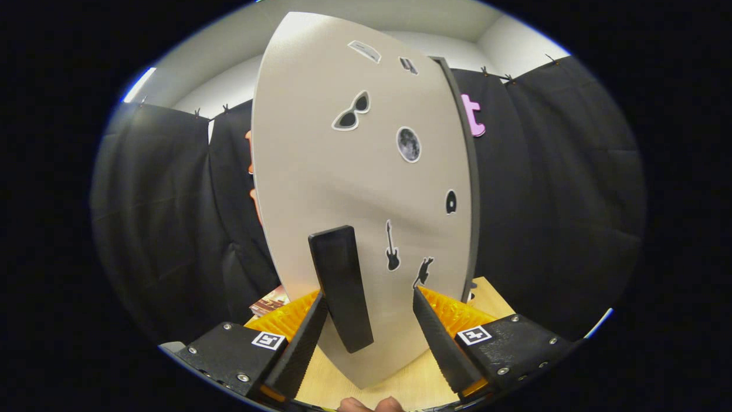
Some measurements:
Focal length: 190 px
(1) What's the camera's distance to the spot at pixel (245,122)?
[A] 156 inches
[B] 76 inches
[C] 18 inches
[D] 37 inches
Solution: [D] 37 inches
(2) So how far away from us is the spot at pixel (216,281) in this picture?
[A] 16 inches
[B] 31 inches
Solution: [B] 31 inches
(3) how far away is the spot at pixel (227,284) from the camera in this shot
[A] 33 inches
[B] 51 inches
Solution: [A] 33 inches
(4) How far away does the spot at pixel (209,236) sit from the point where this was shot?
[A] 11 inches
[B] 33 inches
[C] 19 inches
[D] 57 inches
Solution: [B] 33 inches
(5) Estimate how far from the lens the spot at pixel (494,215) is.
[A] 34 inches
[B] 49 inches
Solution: [A] 34 inches
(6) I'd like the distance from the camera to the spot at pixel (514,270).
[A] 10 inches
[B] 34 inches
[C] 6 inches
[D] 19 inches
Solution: [B] 34 inches
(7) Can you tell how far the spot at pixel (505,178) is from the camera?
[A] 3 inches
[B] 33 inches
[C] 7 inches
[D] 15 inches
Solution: [B] 33 inches
